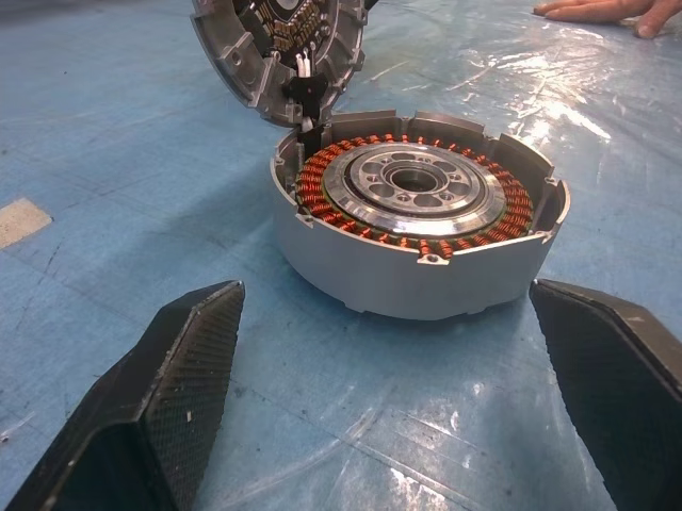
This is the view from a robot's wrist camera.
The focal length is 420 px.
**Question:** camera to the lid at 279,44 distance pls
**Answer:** Approximately 143 mm.

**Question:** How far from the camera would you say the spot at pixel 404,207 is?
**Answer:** Roughly 127 mm.

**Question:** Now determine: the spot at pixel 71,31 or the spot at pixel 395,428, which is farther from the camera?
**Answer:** The more distant is the spot at pixel 71,31.

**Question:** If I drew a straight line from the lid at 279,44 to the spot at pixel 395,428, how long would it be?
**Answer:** That's roughly 127 mm.

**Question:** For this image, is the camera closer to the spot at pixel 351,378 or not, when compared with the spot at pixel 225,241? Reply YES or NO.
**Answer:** YES

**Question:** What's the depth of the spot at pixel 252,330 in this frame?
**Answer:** I'd say 125 mm.

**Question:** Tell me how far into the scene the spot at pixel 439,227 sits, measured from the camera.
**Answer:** That's 121 mm.

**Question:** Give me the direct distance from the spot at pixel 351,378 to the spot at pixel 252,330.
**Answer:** 33 mm

